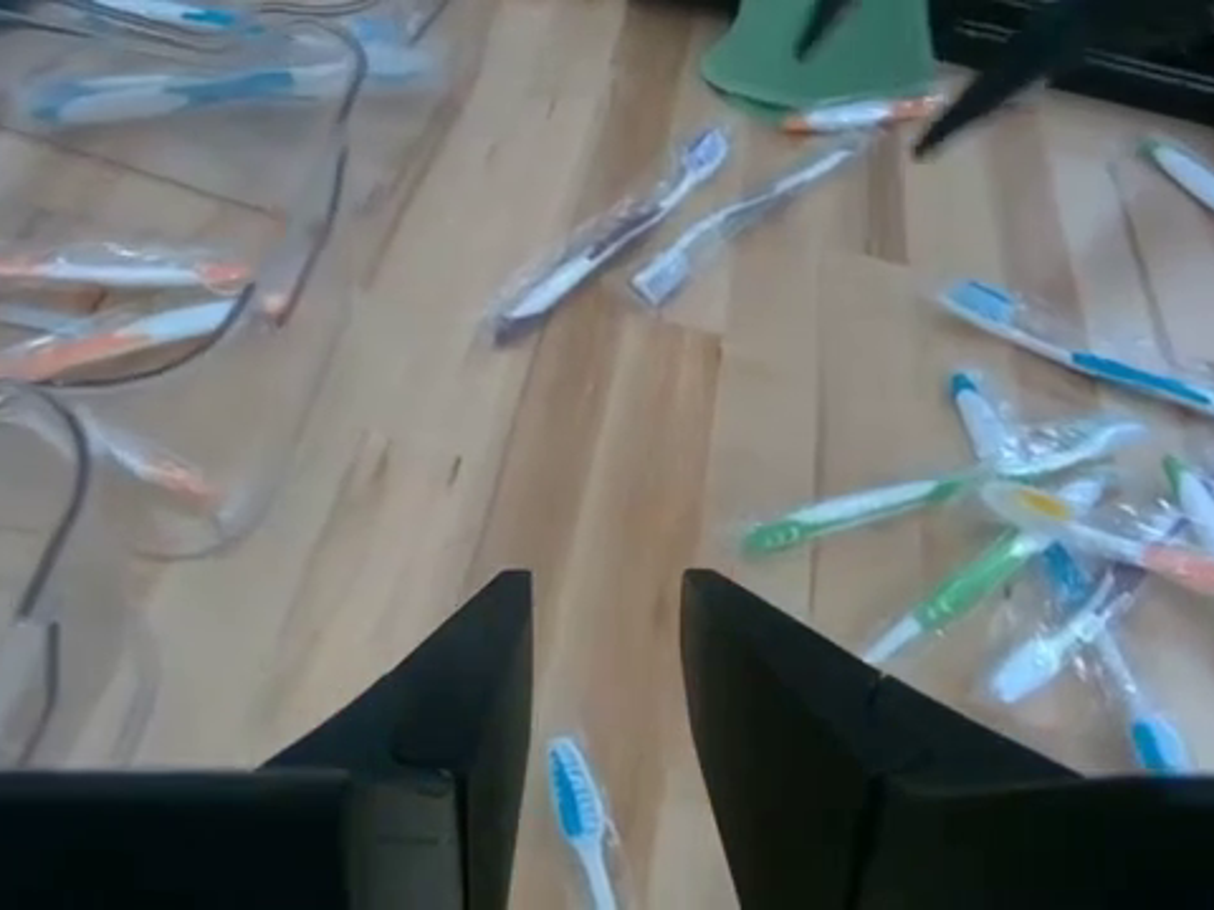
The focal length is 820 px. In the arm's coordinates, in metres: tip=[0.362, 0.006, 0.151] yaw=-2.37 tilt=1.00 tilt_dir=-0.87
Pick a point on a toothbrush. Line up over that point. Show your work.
Toothbrush: at (575, 794)
Going straight down, the gripper lands at: (524, 861)
Offset right in the picture ≈ 0.014 m
Offset up in the picture ≈ 0.016 m
Picture right, in the arm's axes = (cos(yaw), sin(yaw)) = (cos(-2.37), sin(-2.37)) = (-0.717, -0.697)
Picture up, in the arm's axes = (-sin(yaw), cos(yaw)) = (0.697, -0.717)
Move = offset right × picture right + offset up × picture up = 0.014 × (-0.717, -0.697) + 0.016 × (0.697, -0.717) = (0.001, -0.021) m
Goal = tip + move = (0.362, 0.006) + (0.001, -0.021) = (0.363, -0.015) m
Distance to move = √(0.001² + (-0.021)²) = 0.021 m
Lined up already (within 0.02 m)? 0.021 ≥ 0.02, so no
